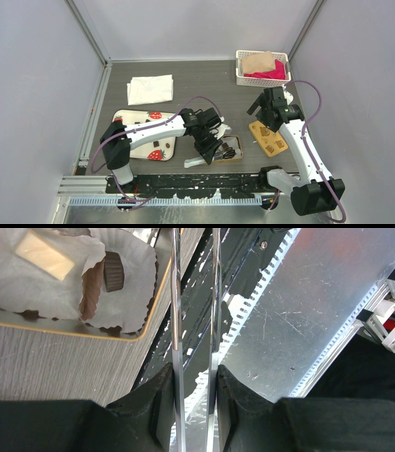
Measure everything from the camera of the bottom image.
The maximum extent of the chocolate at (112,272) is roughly 3 cm.
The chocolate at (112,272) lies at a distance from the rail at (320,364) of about 60 cm.
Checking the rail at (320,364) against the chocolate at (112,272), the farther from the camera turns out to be the rail.
